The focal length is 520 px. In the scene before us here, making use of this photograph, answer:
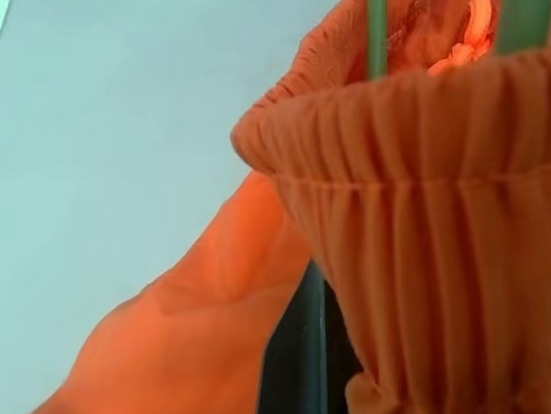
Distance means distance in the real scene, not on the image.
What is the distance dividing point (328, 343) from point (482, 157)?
1.22 inches

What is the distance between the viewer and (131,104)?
1.010ft

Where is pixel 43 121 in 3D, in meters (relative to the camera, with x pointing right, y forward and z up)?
(-0.133, 0.309, 0.049)

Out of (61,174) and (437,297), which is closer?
(437,297)

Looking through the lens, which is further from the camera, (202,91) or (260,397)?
(202,91)

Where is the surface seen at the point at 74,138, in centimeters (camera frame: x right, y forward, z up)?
(-11.3, 30.2, 3.9)

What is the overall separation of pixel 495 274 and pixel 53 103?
0.30 meters

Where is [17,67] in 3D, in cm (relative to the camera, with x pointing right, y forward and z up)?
(-15.8, 32.9, 8.6)

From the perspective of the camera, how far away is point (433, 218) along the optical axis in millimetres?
65

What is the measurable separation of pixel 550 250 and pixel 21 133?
12.04 inches

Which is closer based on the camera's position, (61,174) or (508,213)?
(508,213)

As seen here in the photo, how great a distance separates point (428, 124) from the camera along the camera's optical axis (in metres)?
0.06

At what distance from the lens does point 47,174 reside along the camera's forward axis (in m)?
0.29

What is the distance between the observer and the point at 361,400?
0.214ft

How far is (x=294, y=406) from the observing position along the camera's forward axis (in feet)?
0.21

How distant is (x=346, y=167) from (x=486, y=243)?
0.02 meters

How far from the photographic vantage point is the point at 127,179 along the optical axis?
0.28m

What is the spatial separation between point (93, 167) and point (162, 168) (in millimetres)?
39

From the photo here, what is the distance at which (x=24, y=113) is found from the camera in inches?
12.30

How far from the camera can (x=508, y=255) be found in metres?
0.06

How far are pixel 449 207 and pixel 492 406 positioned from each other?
0.03m
